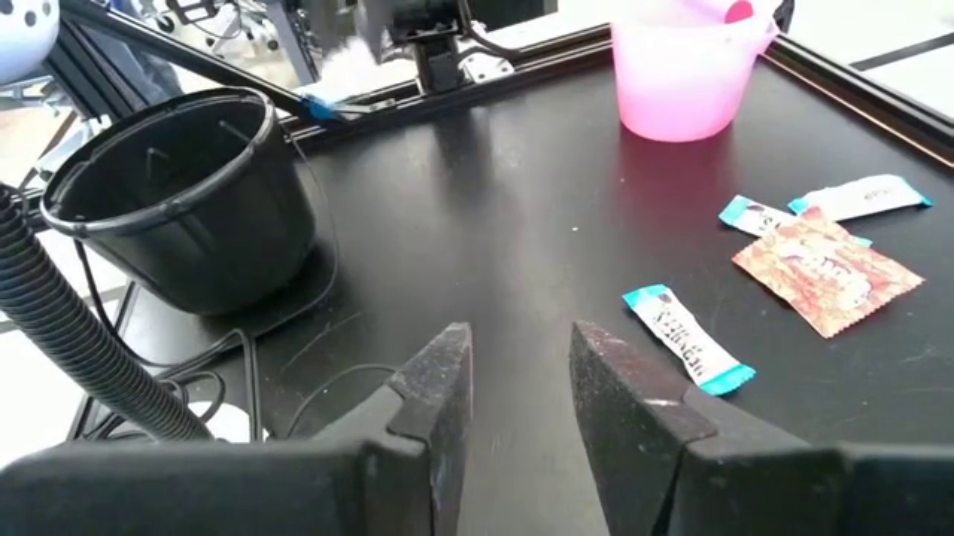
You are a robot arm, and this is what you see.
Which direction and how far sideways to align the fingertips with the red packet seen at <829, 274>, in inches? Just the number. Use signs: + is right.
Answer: 9
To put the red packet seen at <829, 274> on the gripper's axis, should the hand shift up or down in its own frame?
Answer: down
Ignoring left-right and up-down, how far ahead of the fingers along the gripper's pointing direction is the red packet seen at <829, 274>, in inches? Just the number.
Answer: 8
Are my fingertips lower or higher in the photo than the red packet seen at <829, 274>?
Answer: lower
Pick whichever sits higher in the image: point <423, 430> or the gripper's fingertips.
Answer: the gripper's fingertips
